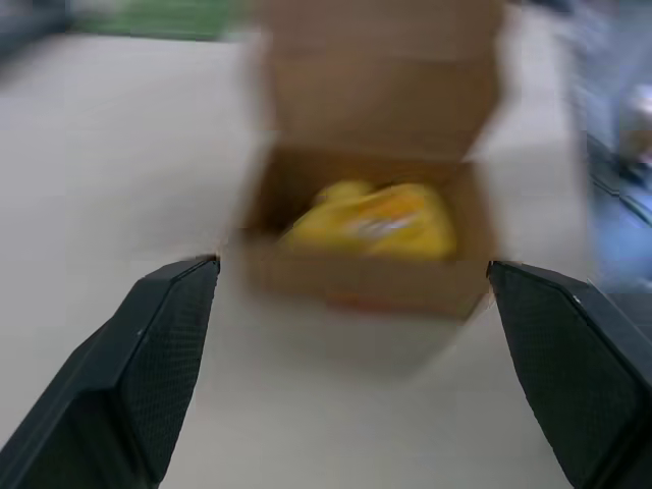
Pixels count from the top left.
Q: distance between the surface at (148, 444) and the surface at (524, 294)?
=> My estimate is 7.9 cm.
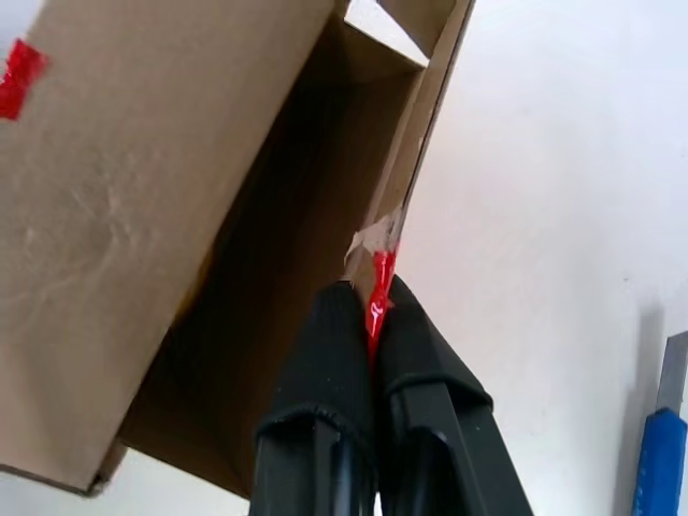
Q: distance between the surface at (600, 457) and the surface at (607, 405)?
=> My estimate is 2.1 cm.
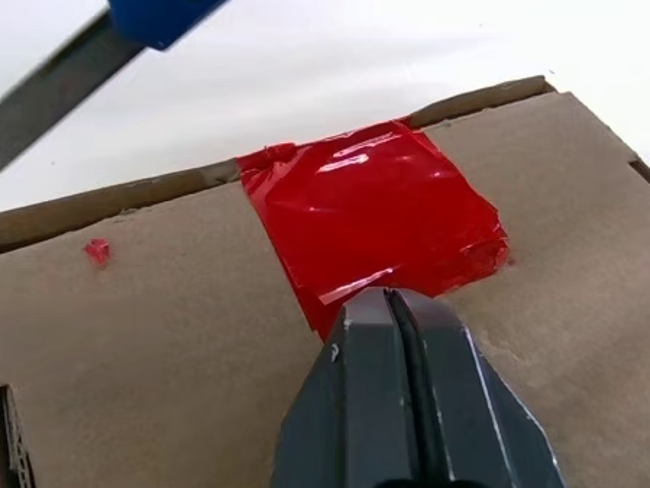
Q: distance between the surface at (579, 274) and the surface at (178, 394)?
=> My estimate is 8.2 cm.
